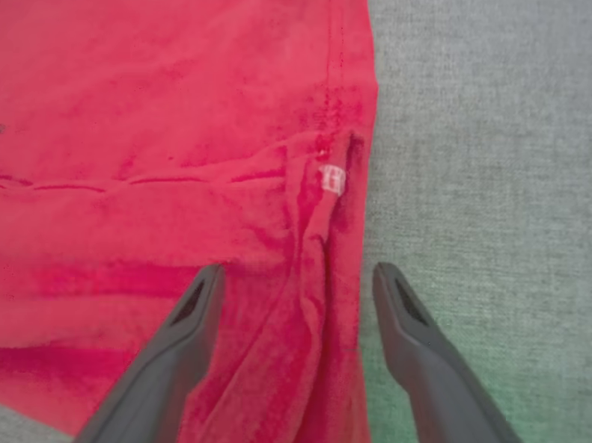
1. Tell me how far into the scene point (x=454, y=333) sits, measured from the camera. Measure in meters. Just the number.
0.111
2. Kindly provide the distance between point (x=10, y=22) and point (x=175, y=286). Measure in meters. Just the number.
0.165
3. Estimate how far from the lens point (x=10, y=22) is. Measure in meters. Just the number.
0.172
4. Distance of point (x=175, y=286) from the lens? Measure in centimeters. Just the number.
11.8
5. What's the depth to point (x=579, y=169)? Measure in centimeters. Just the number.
12.0
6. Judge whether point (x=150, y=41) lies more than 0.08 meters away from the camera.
yes
